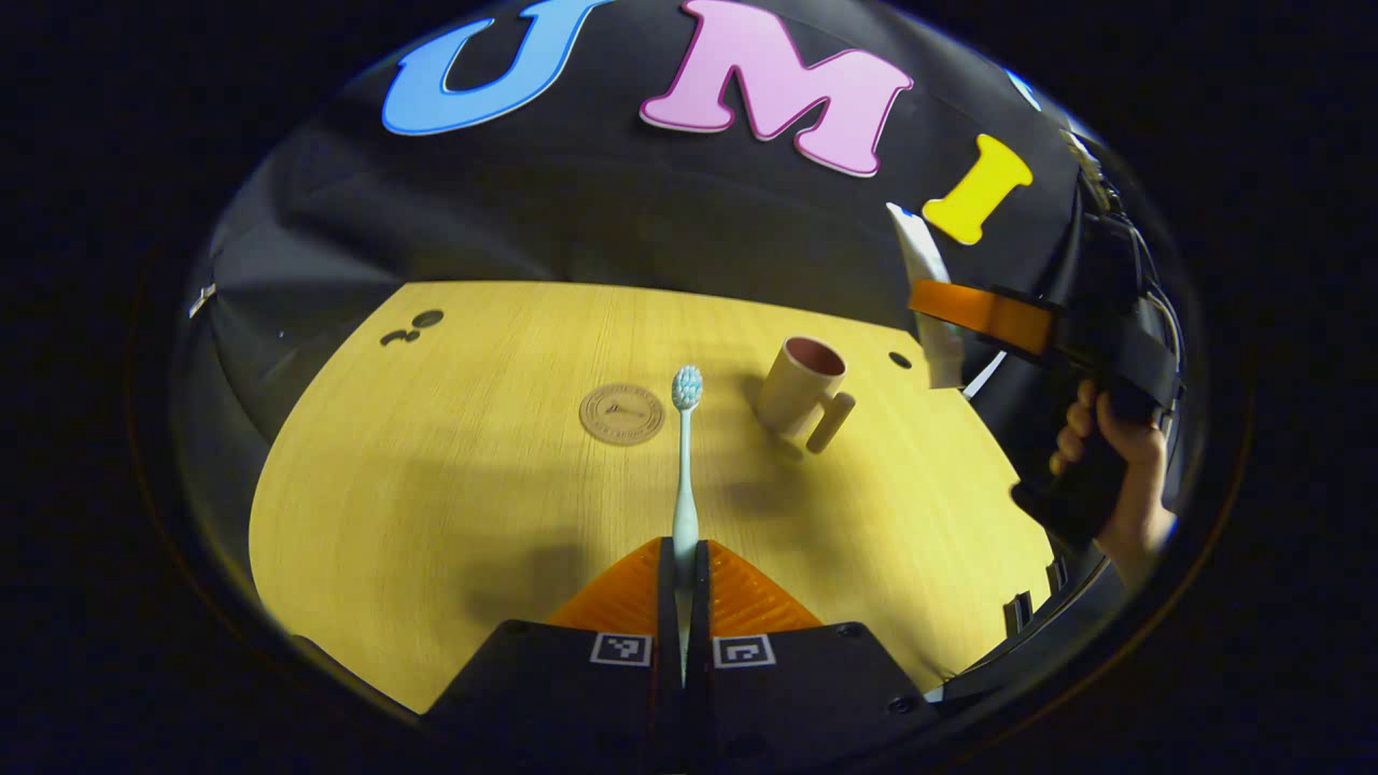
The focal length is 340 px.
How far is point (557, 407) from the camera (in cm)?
33.4
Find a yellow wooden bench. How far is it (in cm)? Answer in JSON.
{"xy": [432, 483], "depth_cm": 23.2}
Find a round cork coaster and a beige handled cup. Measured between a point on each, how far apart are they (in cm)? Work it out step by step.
Round cork coaster: pixel (621, 414), depth ≈ 34.4 cm
Beige handled cup: pixel (801, 391), depth ≈ 31.8 cm
Difference in the image plane ≈ 17.8 cm
Depth difference = 34.4 − 31.8 = 2.6 cm
Straight-line distance = √(difference in the image plane² + depth difference²) = √(17.8² + 2.6²) = 18.0 cm
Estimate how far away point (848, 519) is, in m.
0.286
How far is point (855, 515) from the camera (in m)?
0.292
